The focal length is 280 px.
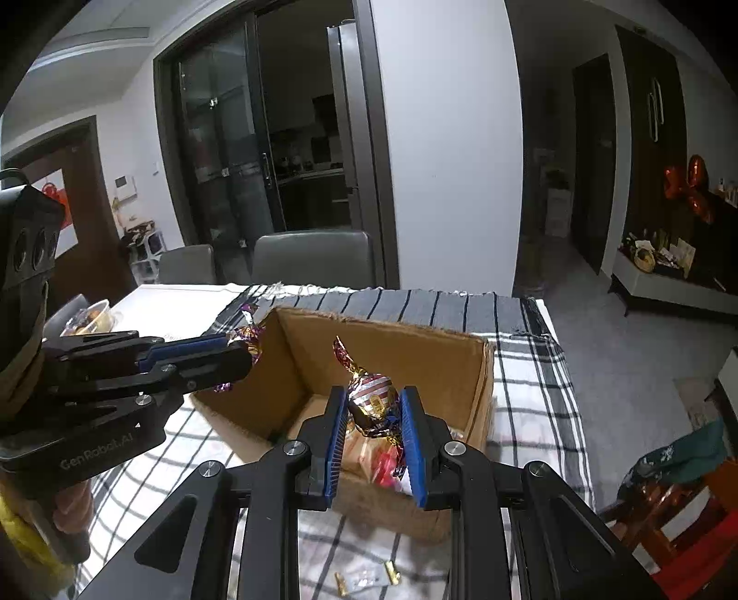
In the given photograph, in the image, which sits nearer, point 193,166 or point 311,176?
point 193,166

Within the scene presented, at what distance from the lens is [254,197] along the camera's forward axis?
1509mm

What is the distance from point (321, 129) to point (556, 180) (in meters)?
2.98

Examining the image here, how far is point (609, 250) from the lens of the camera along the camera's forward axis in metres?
1.75

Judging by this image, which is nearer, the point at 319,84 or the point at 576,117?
the point at 576,117

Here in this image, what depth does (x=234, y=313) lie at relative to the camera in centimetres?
61.1

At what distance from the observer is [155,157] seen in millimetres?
1329

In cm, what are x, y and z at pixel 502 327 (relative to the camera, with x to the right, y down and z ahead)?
(23.0, 1.6, 47.2)

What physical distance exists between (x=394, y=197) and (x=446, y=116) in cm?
45.5

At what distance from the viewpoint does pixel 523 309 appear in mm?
504

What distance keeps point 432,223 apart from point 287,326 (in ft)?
3.62

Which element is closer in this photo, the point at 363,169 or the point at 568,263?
the point at 363,169

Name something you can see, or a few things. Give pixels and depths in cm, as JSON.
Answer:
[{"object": "red-striped foil candy", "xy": [374, 401], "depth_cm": 11.0}]

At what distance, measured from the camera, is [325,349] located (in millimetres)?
311

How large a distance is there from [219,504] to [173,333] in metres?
0.69

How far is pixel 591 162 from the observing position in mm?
1844

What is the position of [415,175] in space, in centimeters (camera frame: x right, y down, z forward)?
(18.7, -63.0, 113.6)

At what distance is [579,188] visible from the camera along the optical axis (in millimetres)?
2215
